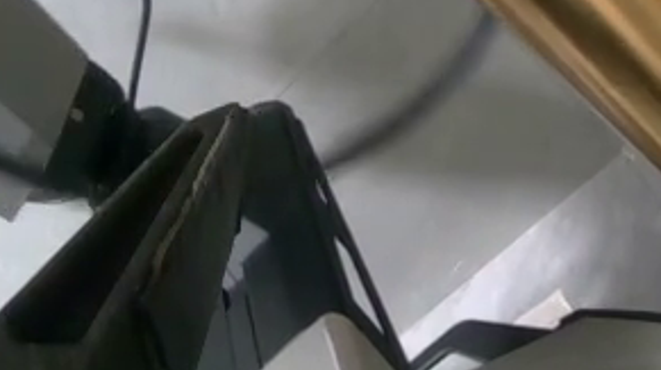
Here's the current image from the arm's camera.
Operator: Along the viewing direction, how far away is the spot at (378, 132) in centimetres? Answer in JSON.
Robot: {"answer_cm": 80}
Operator: Which of these is closer to the viewer: the spot at (387, 166) or the spot at (178, 87)? Answer in JSON.
Robot: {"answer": "spot at (178, 87)"}
Operator: Say the depth of the spot at (575, 253). Give it in centimetres. Answer in JSON.
Robot: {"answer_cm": 93}
Operator: Could you estimate how far the spot at (448, 234) is from the camera in centimetres? Answer in JSON.
Robot: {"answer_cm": 96}
Operator: Give me the depth of the spot at (355, 180). Give it in centimetres. Answer in JSON.
Robot: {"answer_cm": 86}
